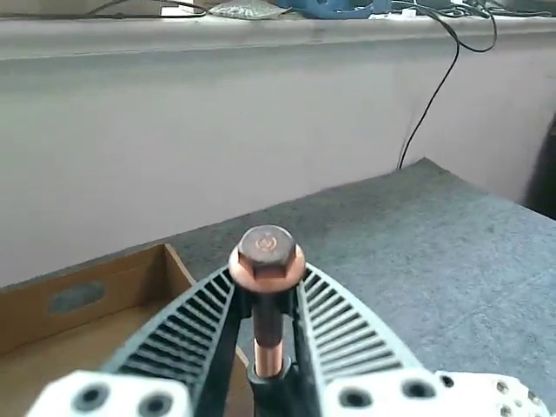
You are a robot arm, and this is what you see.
- Tell me the distance between the camera and the copper bolt near (x=268, y=287).
- 4 inches
- How much farther from the viewer is point (x=347, y=129) than point (x=188, y=240)?
- 5 inches
- Looking at this photo, what's the depth of point (x=219, y=368)?
- 4 inches
- Can you measure point (x=219, y=368) to the copper bolt near (x=268, y=287)?
- 1 inch
- the depth at point (x=98, y=394)?
- 3 inches
- the depth at point (x=441, y=70)?
- 27 inches
